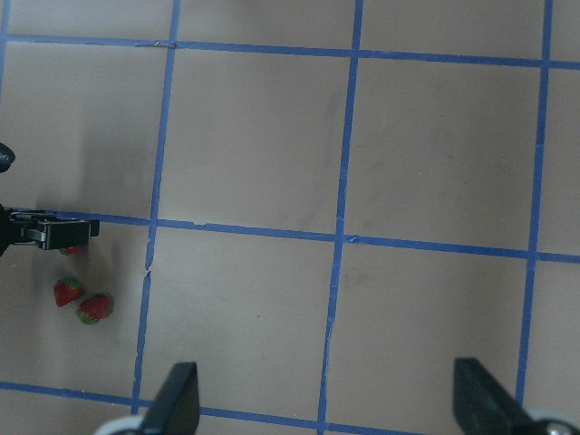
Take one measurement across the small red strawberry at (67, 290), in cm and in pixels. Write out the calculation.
Physical size ≈ 3.0 cm
Edge pixels: (61, 279), (72, 300)
Size in pixels = √((72 - 61)² + (300 - 279)²) = 24 px
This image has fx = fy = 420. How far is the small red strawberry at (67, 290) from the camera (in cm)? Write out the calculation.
Distance = focal length · physical size / size in pixels = 420 · 3.0 / 24 = 52.5 cm
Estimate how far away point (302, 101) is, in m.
0.542
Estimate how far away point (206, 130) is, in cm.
55.1
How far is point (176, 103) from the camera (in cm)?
55.5
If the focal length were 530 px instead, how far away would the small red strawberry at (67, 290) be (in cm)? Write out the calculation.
Distance = focal length · physical size / size in pixels = 530 · 3.0 / 24 = 66.2 cm
